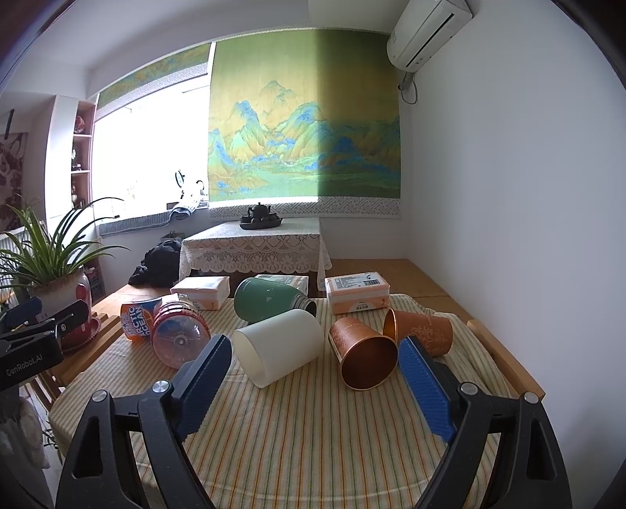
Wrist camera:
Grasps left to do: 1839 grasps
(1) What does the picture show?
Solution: A robot gripper faces a cloth-covered table with cups, a jar, a can and small boxes, in a bright room with a landscape blind, a plant and an air conditioner.
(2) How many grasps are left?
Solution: There are 1839 grasps left to do.
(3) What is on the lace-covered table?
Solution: A dark teapot on a tray.
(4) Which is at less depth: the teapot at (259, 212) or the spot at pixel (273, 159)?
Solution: the teapot at (259, 212)
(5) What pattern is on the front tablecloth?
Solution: It has thin, colored stripes running along it.
